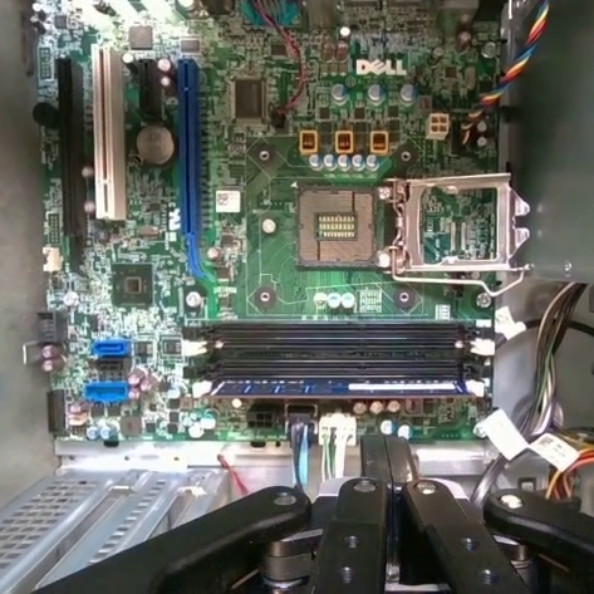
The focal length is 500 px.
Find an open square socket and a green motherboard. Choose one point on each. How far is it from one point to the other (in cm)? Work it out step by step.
Open square socket: pixel (337, 225), depth ≈ 26.7 cm
Green motherboard: pixel (273, 255), depth ≈ 26.9 cm
Offset across the image ≈ 3.8 cm
Depth offset = 26.9 - 26.7 = 0.2 cm
Distance = √(offset across the image² + depth offset²) = √(3.8² + 0.2²) = 3.8 cm
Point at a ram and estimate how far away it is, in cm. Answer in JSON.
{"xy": [339, 383], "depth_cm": 26.2}
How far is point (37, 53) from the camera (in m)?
0.26
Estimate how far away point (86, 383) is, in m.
0.27
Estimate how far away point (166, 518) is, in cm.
24.0
